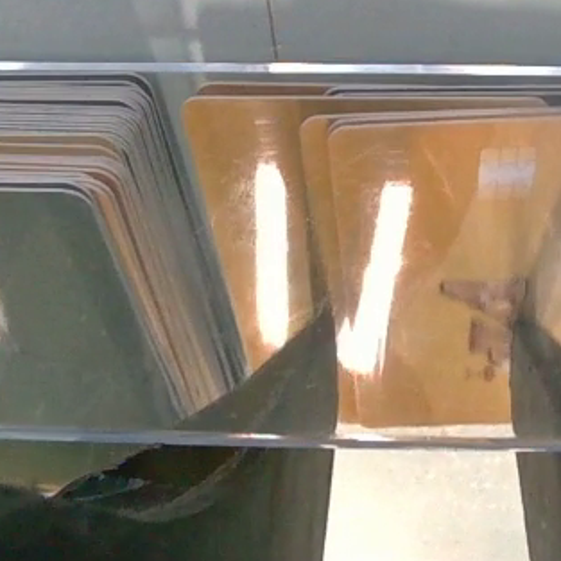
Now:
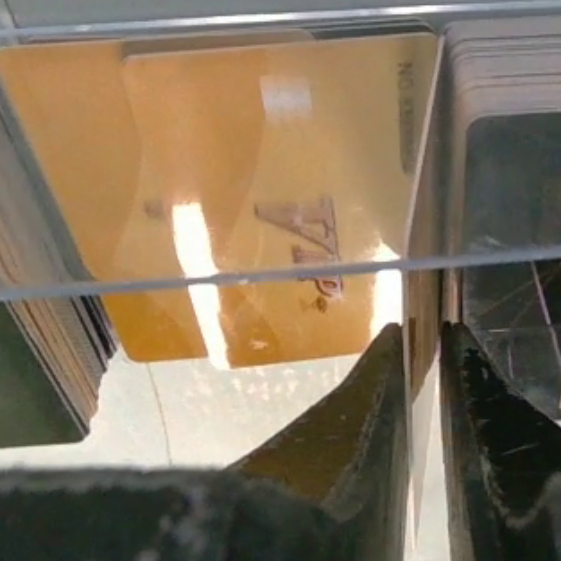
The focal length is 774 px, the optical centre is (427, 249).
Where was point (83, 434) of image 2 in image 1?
hidden
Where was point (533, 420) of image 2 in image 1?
on the gripper
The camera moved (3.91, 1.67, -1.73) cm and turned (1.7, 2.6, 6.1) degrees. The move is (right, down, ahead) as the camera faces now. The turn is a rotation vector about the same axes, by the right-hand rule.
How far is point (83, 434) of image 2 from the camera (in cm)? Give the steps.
In image 1: hidden, so can't triangulate
Estimated depth: about 17.0 cm
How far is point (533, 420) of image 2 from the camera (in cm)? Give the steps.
In image 1: it moves with the camera, so can't triangulate
Estimated depth: about 9.6 cm
